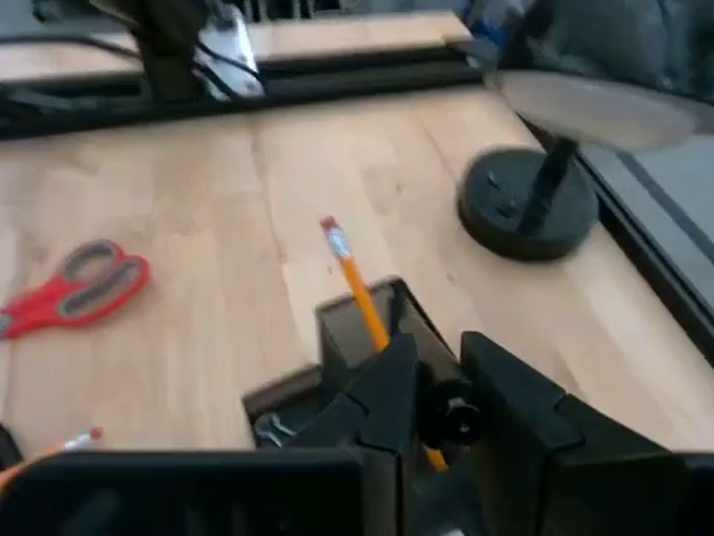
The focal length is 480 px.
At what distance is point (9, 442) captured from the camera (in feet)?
0.99

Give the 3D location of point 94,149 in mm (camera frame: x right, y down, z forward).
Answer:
(-251, -113, 474)

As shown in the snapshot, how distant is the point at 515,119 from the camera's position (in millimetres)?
528

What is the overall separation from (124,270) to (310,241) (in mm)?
145

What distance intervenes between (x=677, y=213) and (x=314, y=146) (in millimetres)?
1749

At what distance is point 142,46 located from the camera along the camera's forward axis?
45.6 cm

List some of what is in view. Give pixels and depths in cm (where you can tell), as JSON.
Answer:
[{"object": "round black desk lamp", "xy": [543, 188], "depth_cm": 42.3}, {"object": "orange pencil", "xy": [356, 295]}]

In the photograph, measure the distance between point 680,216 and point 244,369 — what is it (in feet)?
6.22

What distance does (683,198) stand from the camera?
1.75 metres

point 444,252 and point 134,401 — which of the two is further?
point 444,252

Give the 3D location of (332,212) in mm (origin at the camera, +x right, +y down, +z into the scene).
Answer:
(-21, -50, 435)

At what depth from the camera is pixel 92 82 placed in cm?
50.3

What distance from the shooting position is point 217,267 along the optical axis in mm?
395

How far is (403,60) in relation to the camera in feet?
1.85

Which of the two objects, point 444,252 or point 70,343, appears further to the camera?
point 444,252

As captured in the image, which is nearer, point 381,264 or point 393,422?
point 393,422

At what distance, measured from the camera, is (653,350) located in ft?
1.18

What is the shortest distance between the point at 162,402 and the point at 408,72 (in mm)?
429
